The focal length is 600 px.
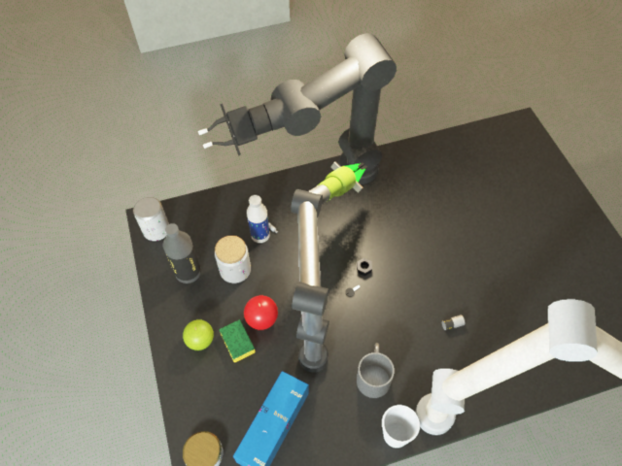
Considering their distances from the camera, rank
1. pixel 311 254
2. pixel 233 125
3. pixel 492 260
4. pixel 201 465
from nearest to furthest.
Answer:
pixel 311 254
pixel 201 465
pixel 233 125
pixel 492 260

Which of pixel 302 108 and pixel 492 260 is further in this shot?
pixel 492 260

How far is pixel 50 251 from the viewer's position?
92.03 inches

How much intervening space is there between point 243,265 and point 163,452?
2.663ft

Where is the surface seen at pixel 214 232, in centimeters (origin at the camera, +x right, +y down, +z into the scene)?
(-26.6, -0.1, 165.3)

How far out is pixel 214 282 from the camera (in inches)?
61.79

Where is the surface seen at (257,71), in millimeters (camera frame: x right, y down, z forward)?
(-257, -771, 2861)

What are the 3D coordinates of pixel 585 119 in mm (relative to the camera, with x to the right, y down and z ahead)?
(1222, -504, 2671)

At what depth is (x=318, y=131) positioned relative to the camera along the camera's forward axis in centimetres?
265.3

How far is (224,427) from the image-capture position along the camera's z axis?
1370mm

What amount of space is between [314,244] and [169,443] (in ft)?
1.87

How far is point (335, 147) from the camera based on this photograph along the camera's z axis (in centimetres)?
260.4

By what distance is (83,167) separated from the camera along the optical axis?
2.56m

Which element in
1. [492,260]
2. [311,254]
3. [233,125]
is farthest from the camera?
[492,260]

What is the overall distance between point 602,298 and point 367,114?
29.97 inches

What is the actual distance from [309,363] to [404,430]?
26.3cm

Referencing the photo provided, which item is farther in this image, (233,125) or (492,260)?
(492,260)

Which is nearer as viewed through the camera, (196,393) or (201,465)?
(201,465)

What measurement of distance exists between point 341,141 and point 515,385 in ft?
2.57

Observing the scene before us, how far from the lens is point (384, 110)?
2.72 m

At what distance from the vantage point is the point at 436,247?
1.62m

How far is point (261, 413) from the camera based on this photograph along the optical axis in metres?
1.32

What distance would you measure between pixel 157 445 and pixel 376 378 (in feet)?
2.95
